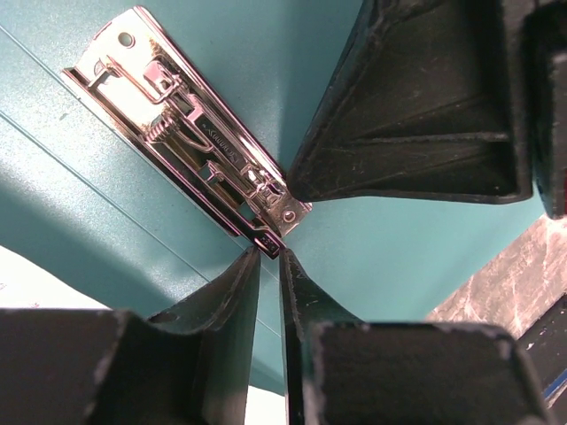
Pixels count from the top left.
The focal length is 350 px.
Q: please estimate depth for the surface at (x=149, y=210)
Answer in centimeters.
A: 13.4
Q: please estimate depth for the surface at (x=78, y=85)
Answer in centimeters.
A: 11.3
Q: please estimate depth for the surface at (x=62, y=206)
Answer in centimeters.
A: 12.5
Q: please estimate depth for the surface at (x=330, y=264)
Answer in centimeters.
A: 16.8
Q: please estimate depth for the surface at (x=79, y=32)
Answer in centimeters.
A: 10.8
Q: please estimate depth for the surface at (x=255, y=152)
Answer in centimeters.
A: 13.6
